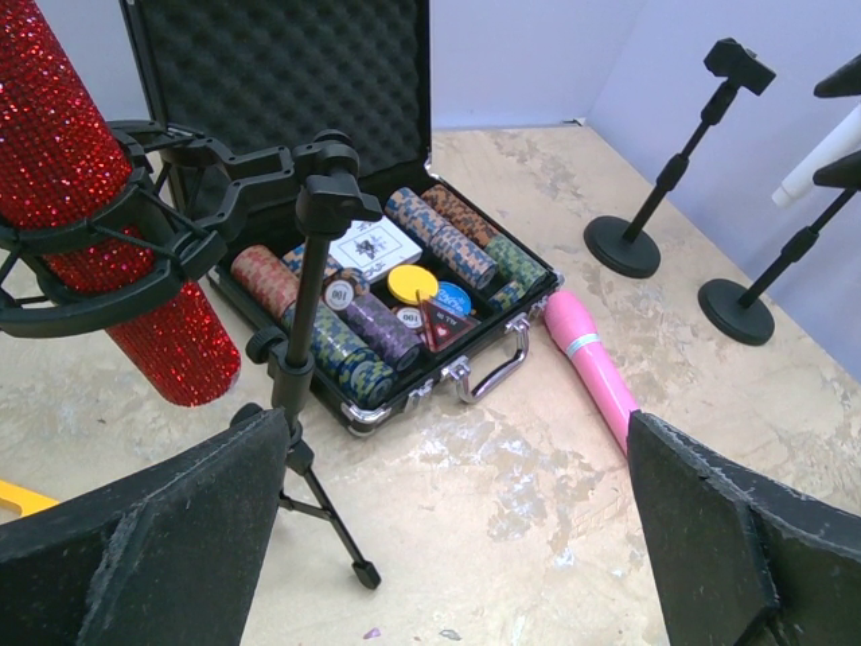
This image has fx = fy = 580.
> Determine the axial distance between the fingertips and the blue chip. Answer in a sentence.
In the gripper's forward direction, the gap from the tips to the blue chip measures 0.329 m.
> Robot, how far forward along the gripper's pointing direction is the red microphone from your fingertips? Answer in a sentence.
For the fingertips to be even with the red microphone, the arm must advance 0.058 m.
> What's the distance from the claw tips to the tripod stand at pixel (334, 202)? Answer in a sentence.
From the fingertips, the distance to the tripod stand at pixel (334, 202) comes to 0.094 m.
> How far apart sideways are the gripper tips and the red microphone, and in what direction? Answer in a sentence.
Compared with the fingertips, the red microphone sits off to the side by 0.115 m left.
